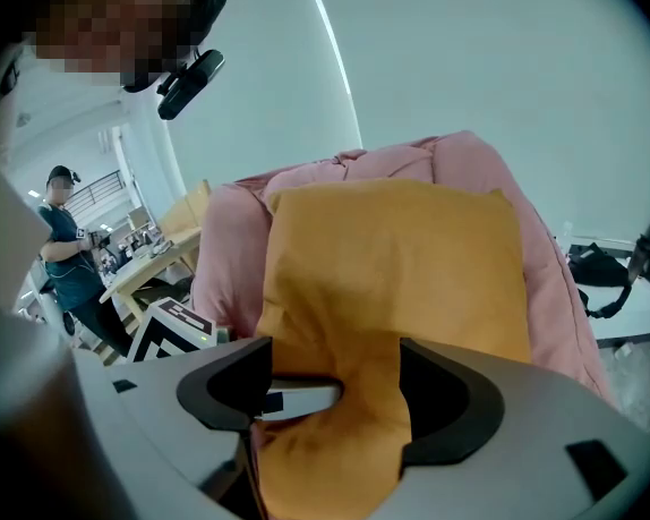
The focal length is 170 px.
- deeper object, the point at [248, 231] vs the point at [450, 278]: point at [248, 231]
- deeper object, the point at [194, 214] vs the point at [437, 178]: point at [194, 214]
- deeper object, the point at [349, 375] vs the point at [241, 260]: point at [241, 260]
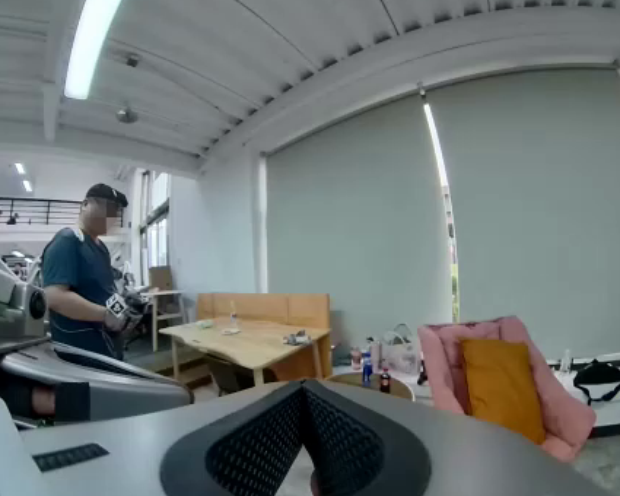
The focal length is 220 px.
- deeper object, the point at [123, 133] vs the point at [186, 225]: point at [186, 225]
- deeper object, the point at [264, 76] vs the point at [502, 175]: point at [264, 76]
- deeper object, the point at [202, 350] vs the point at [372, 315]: point at [372, 315]
